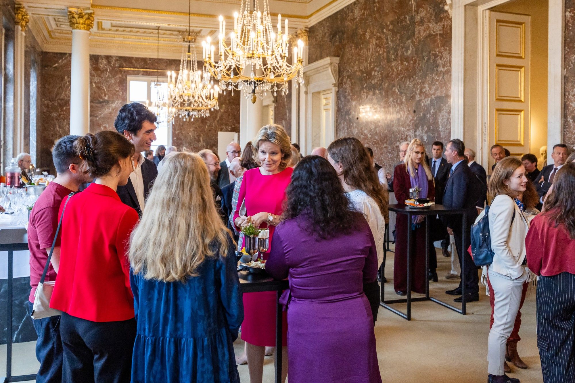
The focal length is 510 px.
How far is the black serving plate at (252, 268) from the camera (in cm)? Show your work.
Endpoints: (240, 265), (265, 269)
Real span ~ 13.3 cm
Span in pixels = sqrt((265 - 240)**2 + (269 - 265)**2) = 25 px
Distance = focal length * real span / span in pixels = 510 * 13.3 / 25 = 271.3 cm
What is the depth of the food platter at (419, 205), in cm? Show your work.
Endpoints: (404, 203), (435, 203)
Real span ~ 33.0 cm
Span in pixels = 435 - 404 = 31 px
Distance = focal length * real span / span in pixels = 510 * 33.0 / 31 = 542.9 cm
